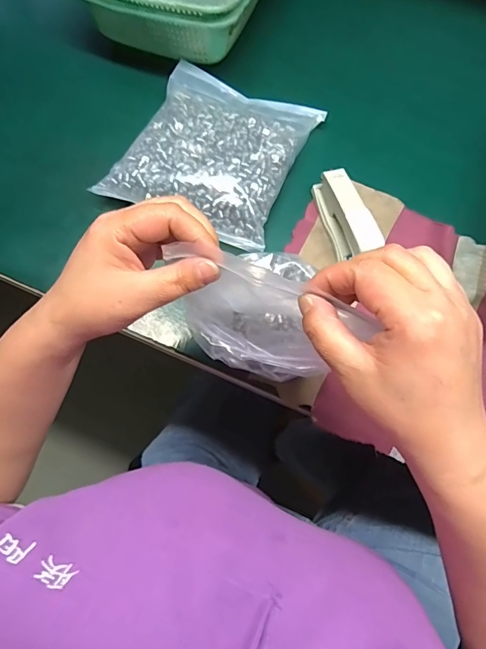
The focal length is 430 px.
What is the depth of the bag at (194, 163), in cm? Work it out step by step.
Edges: (92, 185), (262, 251)
Actual size: about 19.7 cm
Size in the image = sqrt((262 - 92)^2 + (251 - 185)^2) = 182 px
Depth = focal length * actual size / size in the image = 430 * 19.7 / 182 = 46.5 cm
